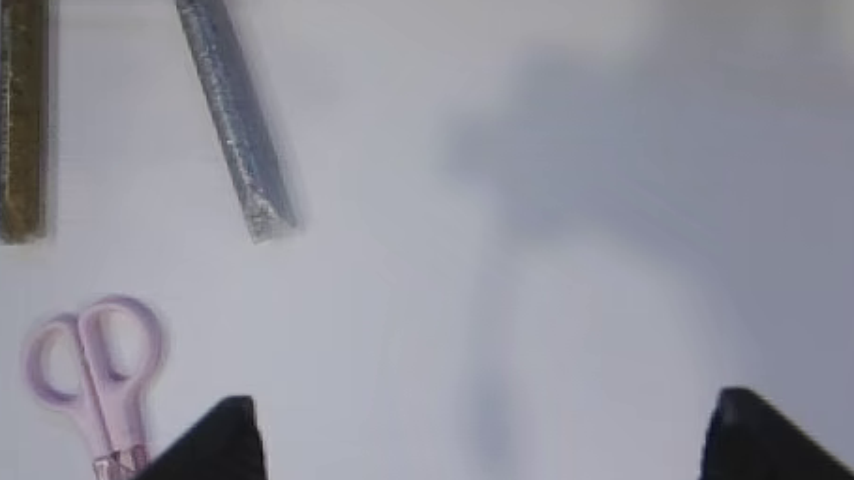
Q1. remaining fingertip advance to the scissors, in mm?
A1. 186

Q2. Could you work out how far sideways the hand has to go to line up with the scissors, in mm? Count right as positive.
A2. -134

